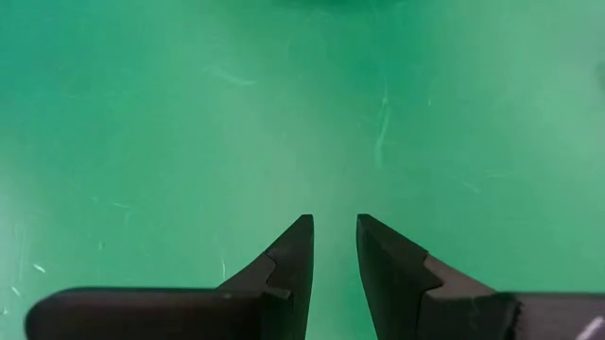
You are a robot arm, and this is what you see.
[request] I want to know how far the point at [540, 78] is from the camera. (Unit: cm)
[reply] 19.1
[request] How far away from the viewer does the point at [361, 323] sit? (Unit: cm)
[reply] 17.1
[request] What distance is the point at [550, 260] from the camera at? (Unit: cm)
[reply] 16.4
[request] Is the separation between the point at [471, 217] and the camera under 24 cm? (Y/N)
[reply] Y
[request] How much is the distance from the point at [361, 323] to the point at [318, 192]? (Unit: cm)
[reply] 8.0
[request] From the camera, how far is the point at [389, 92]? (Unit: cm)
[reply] 20.6
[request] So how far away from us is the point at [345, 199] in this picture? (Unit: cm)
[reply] 19.1
